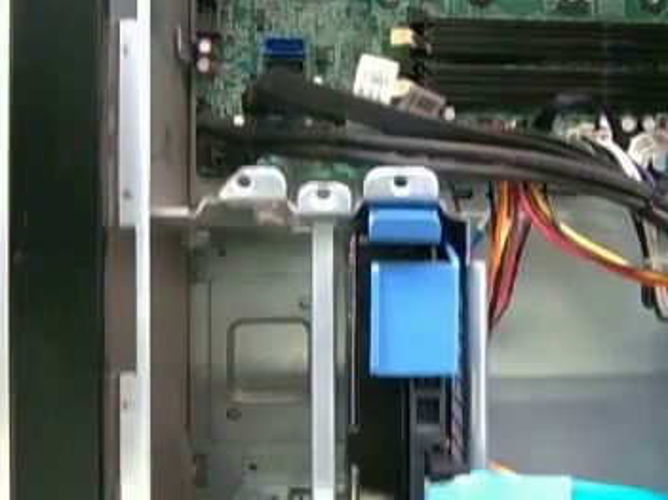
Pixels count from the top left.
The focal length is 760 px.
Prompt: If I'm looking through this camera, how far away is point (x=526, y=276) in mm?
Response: 331 mm

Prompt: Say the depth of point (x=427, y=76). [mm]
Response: 303 mm

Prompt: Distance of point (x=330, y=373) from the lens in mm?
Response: 178 mm

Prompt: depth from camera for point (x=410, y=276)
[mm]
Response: 175 mm

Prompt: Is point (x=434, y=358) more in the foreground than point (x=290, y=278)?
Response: yes

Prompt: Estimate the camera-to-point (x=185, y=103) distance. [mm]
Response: 305 mm

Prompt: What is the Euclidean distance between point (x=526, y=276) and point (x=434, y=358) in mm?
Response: 169 mm

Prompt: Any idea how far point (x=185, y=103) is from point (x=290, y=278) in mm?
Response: 85 mm

